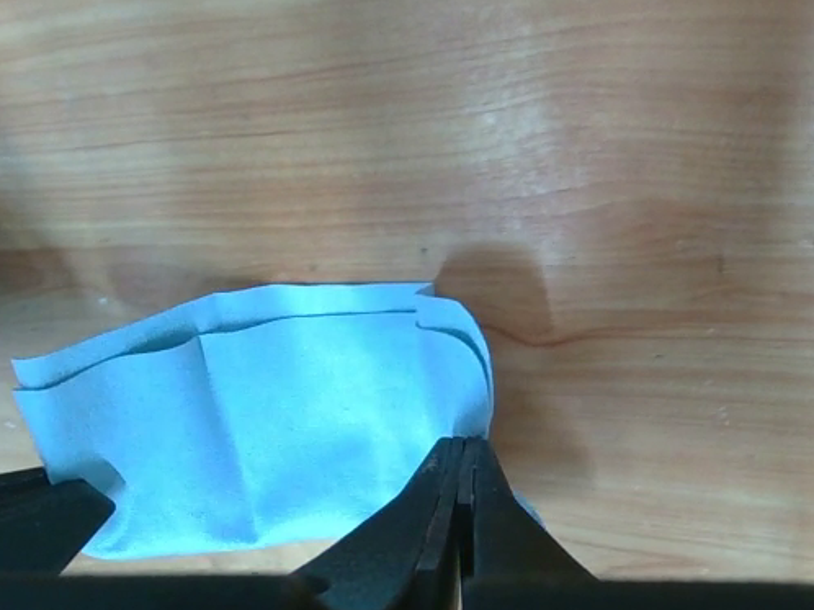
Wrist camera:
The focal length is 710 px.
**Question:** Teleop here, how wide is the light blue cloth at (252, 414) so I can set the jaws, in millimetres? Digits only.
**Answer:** 67

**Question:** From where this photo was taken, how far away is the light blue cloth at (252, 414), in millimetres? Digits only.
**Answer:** 175

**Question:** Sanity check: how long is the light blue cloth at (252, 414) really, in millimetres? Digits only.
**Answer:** 105

